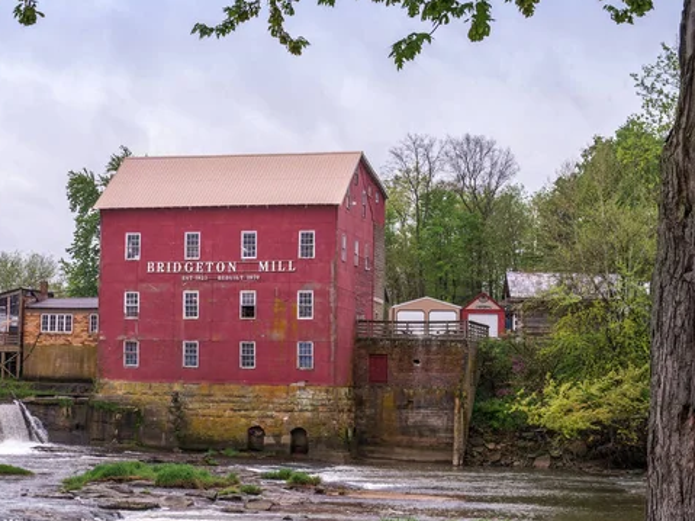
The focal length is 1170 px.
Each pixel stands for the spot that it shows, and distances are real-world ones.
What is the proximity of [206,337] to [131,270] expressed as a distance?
4.29 metres

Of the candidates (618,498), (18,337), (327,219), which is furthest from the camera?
(18,337)

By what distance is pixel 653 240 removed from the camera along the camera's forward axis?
37.9 metres

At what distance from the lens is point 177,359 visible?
4649 centimetres

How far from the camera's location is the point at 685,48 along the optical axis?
591 centimetres

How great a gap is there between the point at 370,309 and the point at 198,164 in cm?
995

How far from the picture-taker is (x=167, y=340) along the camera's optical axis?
46764 millimetres

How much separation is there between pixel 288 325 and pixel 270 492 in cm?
1544

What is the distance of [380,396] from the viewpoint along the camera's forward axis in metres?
46.4

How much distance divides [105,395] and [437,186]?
31578 millimetres

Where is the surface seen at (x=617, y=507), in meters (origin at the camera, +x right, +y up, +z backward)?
(6.98, -6.38, -30.33)

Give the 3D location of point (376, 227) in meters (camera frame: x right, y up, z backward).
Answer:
(1.33, 1.53, -53.67)

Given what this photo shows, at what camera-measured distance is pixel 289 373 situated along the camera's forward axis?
149 feet

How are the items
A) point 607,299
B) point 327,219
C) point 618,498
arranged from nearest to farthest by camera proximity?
point 618,498 → point 607,299 → point 327,219

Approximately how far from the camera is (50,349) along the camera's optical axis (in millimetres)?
53371

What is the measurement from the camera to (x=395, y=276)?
71423mm

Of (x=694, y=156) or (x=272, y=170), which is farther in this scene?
(x=272, y=170)

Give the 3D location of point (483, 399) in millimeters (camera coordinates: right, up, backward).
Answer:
(5596, -5716, -48033)

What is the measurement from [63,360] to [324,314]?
1451 centimetres

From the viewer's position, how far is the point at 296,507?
27739mm

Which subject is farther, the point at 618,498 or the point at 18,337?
the point at 18,337

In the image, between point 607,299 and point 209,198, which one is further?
point 209,198

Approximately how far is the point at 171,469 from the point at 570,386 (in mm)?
14557
